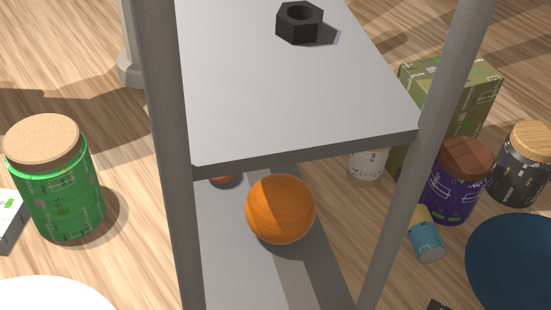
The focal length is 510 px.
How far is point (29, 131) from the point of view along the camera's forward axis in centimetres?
51.2

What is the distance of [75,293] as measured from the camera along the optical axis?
51.4 cm

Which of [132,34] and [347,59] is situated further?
[132,34]

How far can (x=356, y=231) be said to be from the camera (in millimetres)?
608

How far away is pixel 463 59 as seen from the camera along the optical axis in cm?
27.7

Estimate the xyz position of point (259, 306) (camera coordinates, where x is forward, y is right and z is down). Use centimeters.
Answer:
(52.3, -1.7, 15.4)

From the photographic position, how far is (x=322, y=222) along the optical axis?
2.017 feet

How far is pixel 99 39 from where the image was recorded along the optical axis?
85.2cm

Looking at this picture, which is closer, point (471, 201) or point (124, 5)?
point (471, 201)

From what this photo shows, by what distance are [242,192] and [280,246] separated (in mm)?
89

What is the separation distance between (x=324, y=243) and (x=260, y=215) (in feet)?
0.305

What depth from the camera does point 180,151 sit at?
0.879 ft

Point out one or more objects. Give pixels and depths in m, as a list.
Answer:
- battery (425, 236): 0.569 m
- nut (297, 27): 0.370 m
- jar (457, 179): 0.562 m

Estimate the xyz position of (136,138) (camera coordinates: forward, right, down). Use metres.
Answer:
(0.696, -0.188, -0.022)

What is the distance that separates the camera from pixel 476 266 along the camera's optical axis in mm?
564

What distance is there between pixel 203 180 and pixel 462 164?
0.303 m

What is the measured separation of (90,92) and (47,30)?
0.191 meters

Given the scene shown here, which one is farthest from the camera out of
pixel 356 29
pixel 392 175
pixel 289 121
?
pixel 392 175
